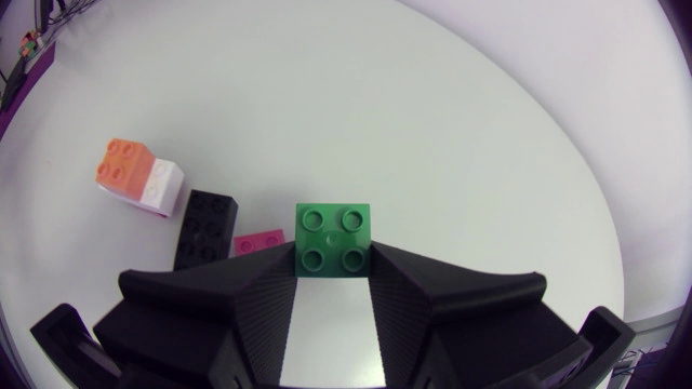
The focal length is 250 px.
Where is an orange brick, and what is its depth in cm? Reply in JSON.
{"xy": [128, 165], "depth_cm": 10.4}
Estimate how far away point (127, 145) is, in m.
0.107
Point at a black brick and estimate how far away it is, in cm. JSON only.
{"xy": [208, 226], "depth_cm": 13.6}
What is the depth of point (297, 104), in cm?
20.7
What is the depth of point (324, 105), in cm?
21.0
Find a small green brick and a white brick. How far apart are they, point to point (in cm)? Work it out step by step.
Small green brick: at (332, 238), depth ≈ 9.9 cm
White brick: at (162, 185), depth ≈ 12.3 cm
Offset across the image ≈ 10.7 cm
Depth offset = 12.3 - 9.9 = 2.4 cm
Straight-line distance = √(offset across the image² + depth offset²) = √(10.7² + 2.4²) = 11.0 cm
